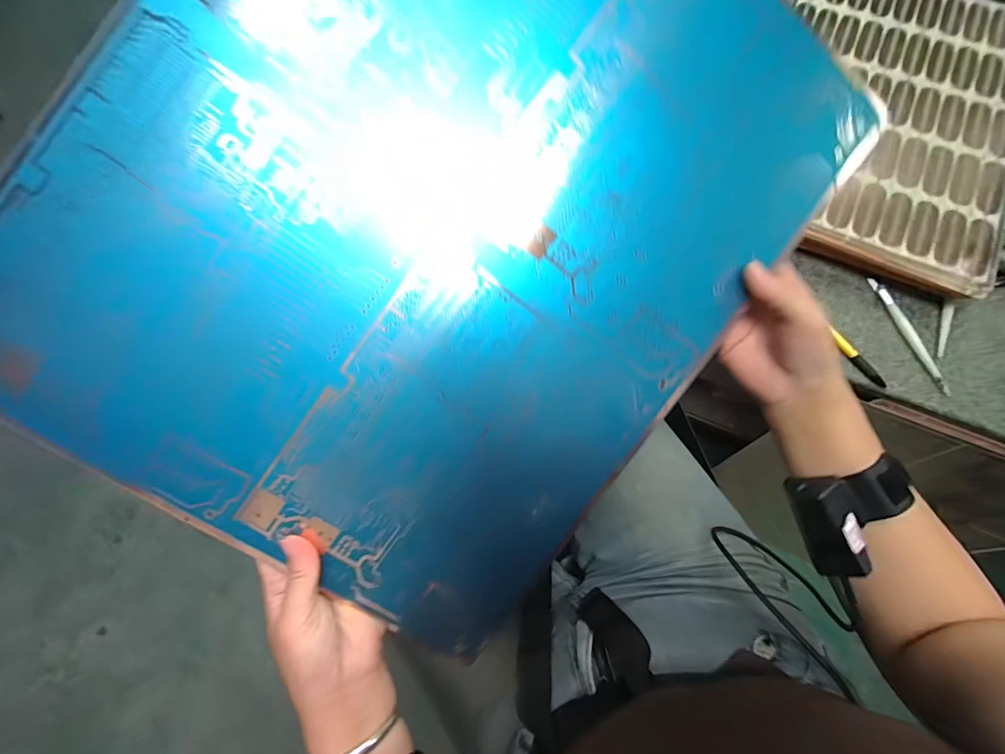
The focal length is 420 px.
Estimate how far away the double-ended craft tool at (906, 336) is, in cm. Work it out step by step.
Edge pixels: (870, 277), (950, 396)
Actual size parallel to the image plane ≈ 16.6 cm
Size in pixels = √((950 - 870)² + (396 - 277)²) = 143 px
Distance = focal length × actual size / size in pixels = 420 × 16.6 / 143 = 48.8 cm
